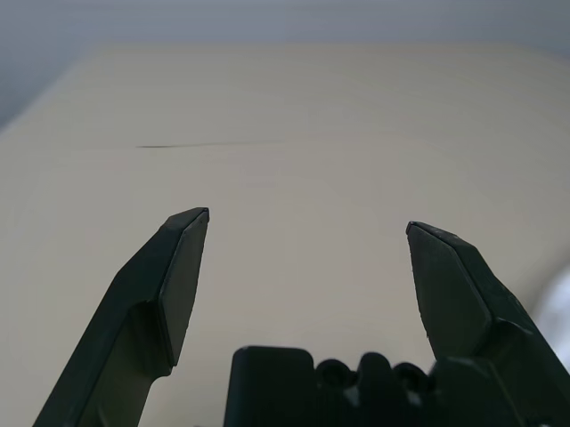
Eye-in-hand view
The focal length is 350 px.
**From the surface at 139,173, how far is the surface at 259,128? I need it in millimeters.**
approx 171 mm

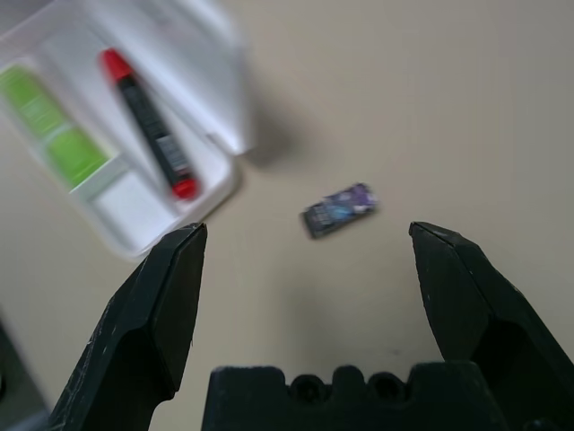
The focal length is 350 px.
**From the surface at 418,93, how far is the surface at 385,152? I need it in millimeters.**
approx 48 mm

